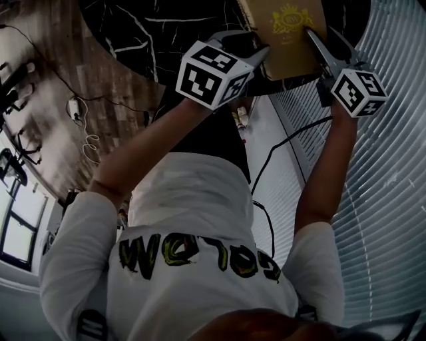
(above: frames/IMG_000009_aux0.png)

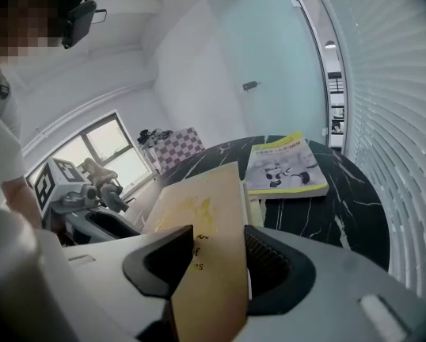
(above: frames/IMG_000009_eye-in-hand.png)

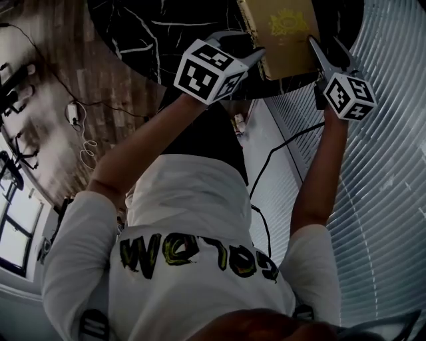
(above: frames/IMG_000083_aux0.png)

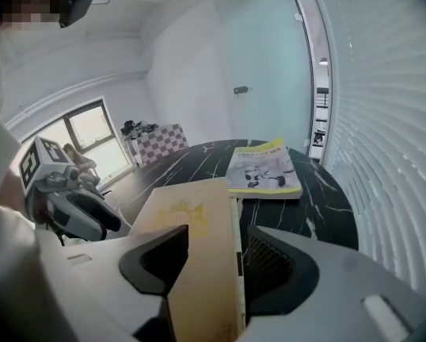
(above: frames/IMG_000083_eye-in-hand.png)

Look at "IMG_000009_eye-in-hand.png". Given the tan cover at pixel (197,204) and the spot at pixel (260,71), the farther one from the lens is the spot at pixel (260,71).
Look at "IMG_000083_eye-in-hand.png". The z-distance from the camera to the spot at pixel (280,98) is 3.6 ft.
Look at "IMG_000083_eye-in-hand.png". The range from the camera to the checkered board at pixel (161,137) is 4.6 ft.
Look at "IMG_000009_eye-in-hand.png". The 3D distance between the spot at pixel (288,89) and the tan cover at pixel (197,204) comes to 5.0 ft.
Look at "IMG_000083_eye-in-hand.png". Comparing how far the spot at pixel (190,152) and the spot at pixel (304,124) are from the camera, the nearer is the spot at pixel (190,152).
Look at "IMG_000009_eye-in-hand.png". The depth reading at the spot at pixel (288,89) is 3.3 ft.
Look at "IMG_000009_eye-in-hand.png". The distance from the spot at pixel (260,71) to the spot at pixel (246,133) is 2.9 ft.
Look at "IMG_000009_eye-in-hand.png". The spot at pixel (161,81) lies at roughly 7.1 ft from the camera.
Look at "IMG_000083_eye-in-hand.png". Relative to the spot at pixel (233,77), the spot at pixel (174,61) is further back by 1.1 ft.
